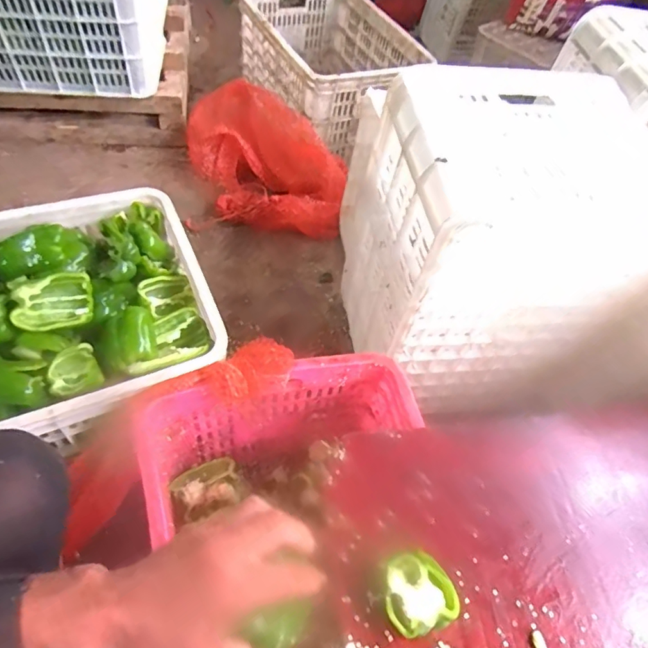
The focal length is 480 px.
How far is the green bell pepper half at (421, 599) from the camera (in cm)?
46.9
